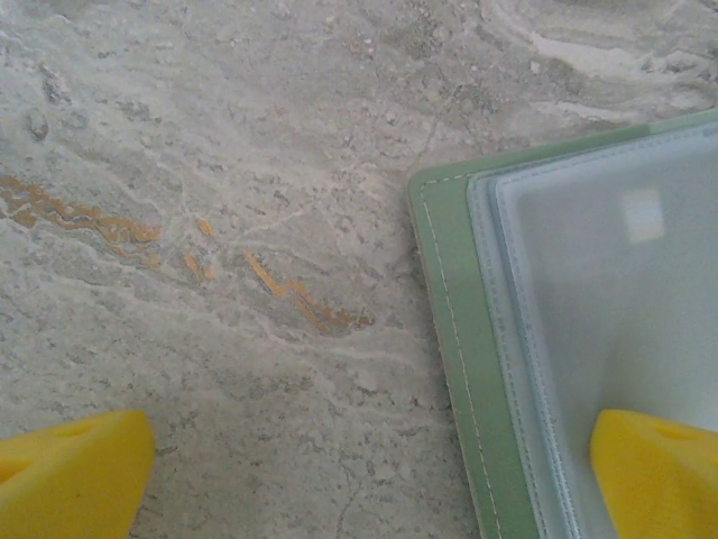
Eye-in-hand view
**Question:** Range to pixel x=404, y=130?
**Answer:** 10.5 centimetres

**Question:** Range to pixel x=580, y=359?
**Answer:** 9.9 centimetres

**Question:** Range to pixel x=375, y=345?
**Answer:** 10.3 centimetres

**Question:** Range to pixel x=56, y=186?
**Answer:** 10.4 centimetres

**Question:** Range to pixel x=431, y=408?
**Answer:** 10.2 centimetres

**Question:** Range to pixel x=57, y=512?
**Answer:** 6.8 centimetres

